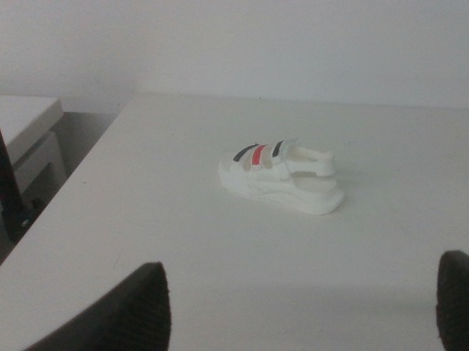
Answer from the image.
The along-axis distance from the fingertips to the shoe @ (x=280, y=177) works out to 10.6 inches.
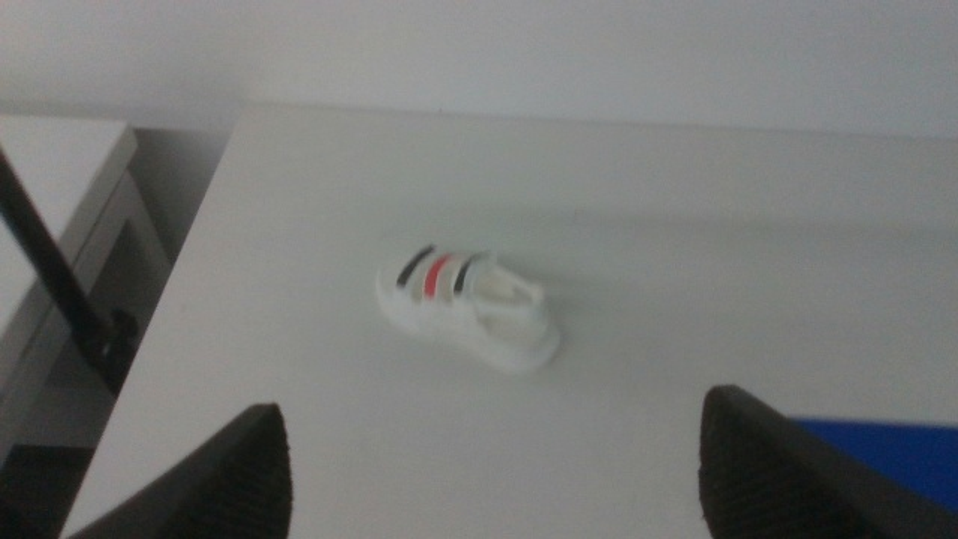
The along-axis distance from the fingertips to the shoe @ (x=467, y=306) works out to 10.6 inches.
